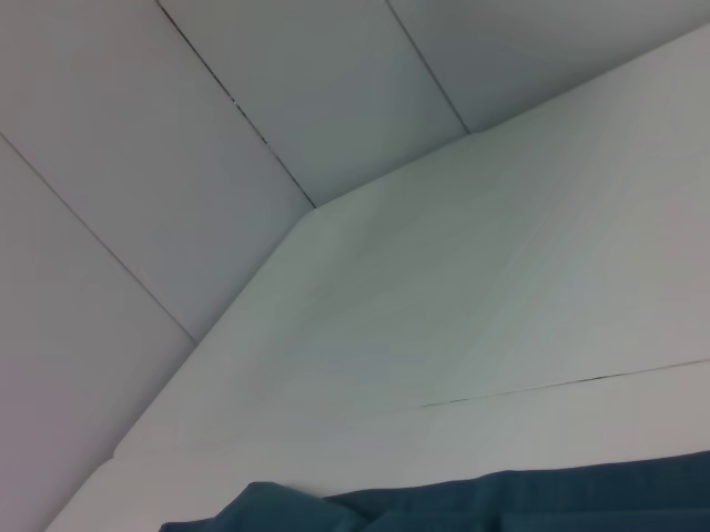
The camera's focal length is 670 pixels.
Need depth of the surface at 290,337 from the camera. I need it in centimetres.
It's about 83.5 cm away.
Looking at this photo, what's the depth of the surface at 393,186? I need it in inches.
41.8 in from the camera.
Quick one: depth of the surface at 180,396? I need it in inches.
Roughly 36.3 in.
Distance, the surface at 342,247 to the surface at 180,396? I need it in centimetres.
They're about 30.7 cm apart.
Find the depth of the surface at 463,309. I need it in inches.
24.3 in, roughly.
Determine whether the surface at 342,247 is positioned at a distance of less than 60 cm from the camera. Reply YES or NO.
NO.
